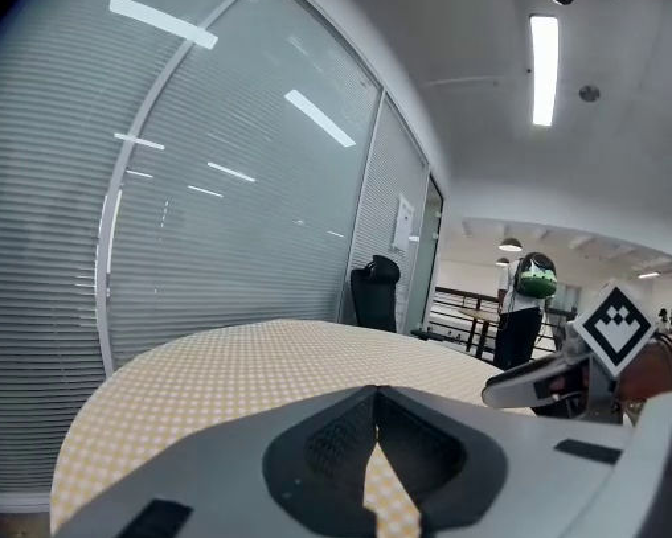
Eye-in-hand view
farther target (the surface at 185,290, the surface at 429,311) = The surface at 429,311
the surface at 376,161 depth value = 1.28 metres
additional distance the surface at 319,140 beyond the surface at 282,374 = 0.53 metres
